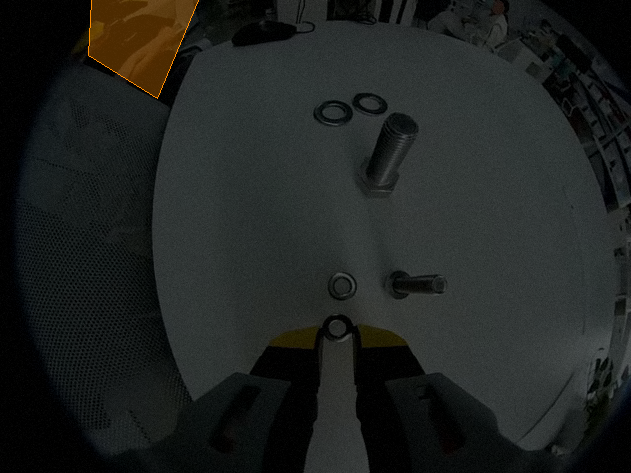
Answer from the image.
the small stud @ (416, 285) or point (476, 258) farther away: point (476, 258)
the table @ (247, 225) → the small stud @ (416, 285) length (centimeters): 11.5
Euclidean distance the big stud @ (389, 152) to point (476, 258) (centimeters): 11.4
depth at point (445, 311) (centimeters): 12.9
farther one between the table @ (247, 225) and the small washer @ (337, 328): table
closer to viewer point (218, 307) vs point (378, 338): point (378, 338)
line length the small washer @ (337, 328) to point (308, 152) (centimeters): 13.0
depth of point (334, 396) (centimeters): 11.2
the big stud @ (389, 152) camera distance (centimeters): 10.5
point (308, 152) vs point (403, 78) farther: point (403, 78)
